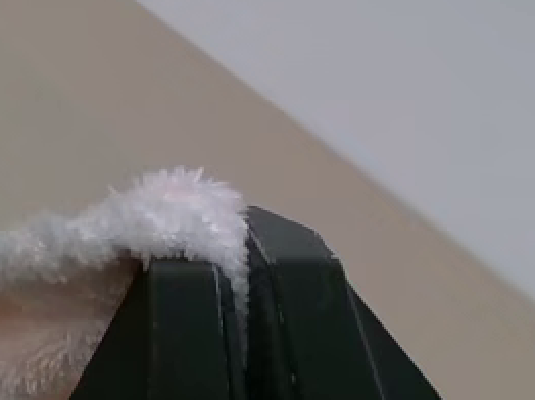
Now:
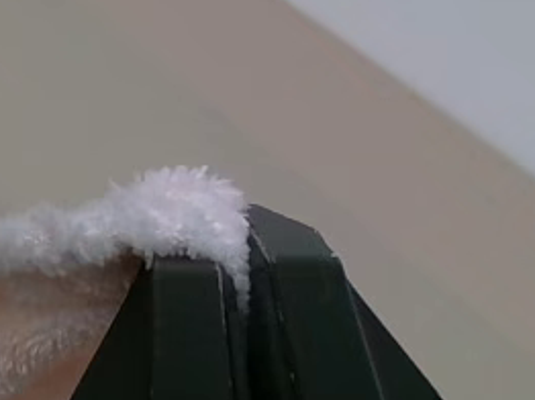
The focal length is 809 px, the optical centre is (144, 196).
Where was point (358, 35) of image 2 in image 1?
[355, 148]
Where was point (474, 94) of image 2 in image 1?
[467, 211]
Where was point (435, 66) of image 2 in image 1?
[430, 182]
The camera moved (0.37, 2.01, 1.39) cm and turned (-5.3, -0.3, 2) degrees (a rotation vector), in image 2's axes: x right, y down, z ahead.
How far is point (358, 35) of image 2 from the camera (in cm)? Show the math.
Match in image 1: (355, 148)
Lens distortion: small
Without the rotation = (355, 148) rotated by (5.3, 0.3, -2) degrees = (359, 65)
Disparity in y = 65 - 35 = 30 px
Pixels from centre = 65 - 196 = -131 px
Depth = (focal length * move down - pixels from centre * move ahead) / disparity = (809 * 2.01 - (-131) * 1.39) / 30 = (1626.09 - (-182.09)) / 30 = 1808.18 / 30 = 60.3 cm
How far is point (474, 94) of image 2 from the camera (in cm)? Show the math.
Match in image 1: (467, 211)
Lens distortion: small
Without the rotation = (467, 211) rotated by (5.3, 0.3, -2) degrees = (472, 125)
Disparity in y = 125 - 94 = 31 px
Pixels from centre = 125 - 196 = -71 px
Depth = (focal length * move down - pixels from centre * move ahead) / disparity = (809 * 2.01 - (-71) * 1.39) / 31 = (1626.09 - (-98.69)) / 31 = 1724.78 / 31 = 55.6 cm
